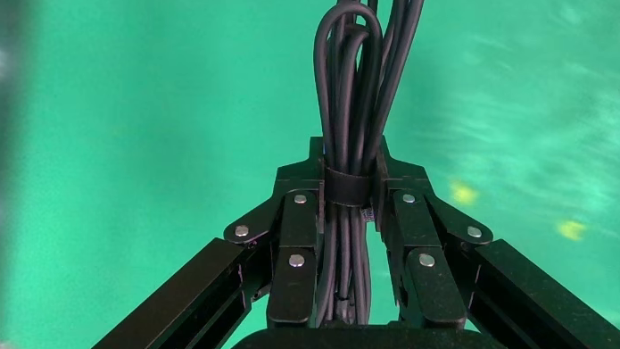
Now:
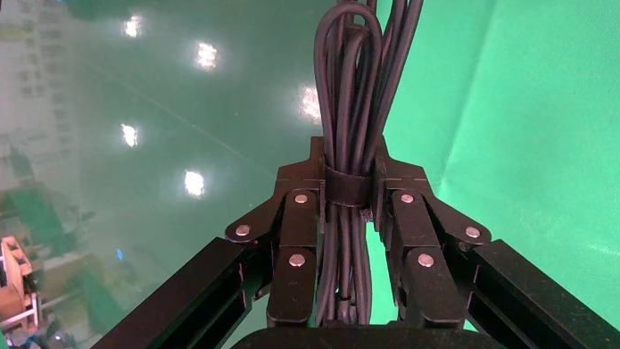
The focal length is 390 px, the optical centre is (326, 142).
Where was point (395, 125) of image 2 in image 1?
[134, 100]
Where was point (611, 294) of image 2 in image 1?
hidden
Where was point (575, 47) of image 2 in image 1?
[303, 1]
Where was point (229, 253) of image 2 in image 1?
on the gripper
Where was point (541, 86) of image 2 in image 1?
[275, 45]
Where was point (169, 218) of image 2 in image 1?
out of view
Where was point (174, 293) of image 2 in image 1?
on the gripper
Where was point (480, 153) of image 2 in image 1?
[224, 126]
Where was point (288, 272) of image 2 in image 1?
on the gripper
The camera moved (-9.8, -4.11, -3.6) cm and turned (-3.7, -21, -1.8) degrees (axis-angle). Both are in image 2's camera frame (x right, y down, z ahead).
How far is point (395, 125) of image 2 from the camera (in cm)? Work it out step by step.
Same point in image 1: (134, 100)
Lens distortion: small
Without the rotation = (134, 100) rotated by (3.7, 21, 1.8) degrees = (291, 76)
Disparity in x = 291 - 395 = -104 px
Pixels from centre = 291 - 326 = -35 px
Depth = (focal length * move right - pixels from centre * move ahead) / disparity = (390 * (-9.8) - (-35) * (-3.6)) / (-104) = (-3822 - 126) / (-104) = -3948 / (-104) = 38.0 cm
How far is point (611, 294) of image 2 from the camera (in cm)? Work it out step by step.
Same point in image 1: hidden, so can't triangulate
Depth ~ 29.7 cm
